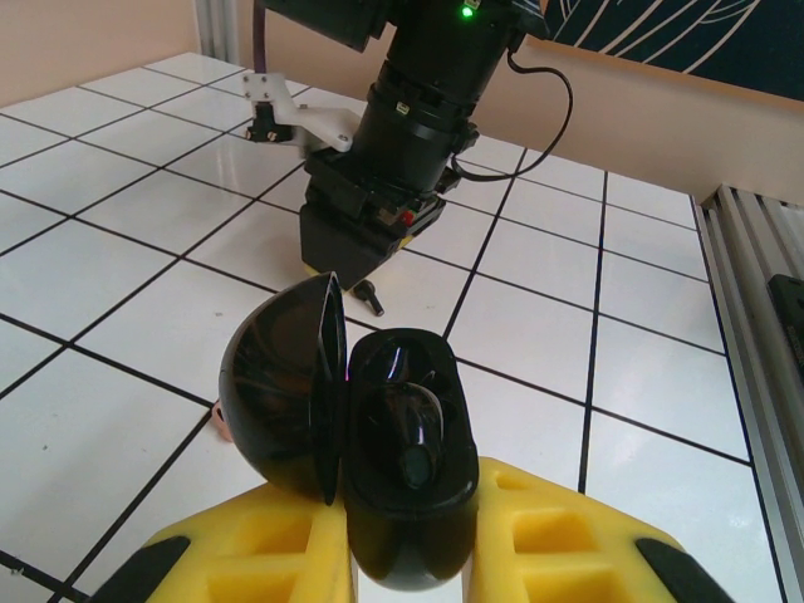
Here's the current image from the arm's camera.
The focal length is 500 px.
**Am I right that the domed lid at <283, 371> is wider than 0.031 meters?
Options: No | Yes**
No

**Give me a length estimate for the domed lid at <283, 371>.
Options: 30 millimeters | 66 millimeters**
30 millimeters

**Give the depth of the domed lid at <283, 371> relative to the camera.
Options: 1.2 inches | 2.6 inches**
2.6 inches

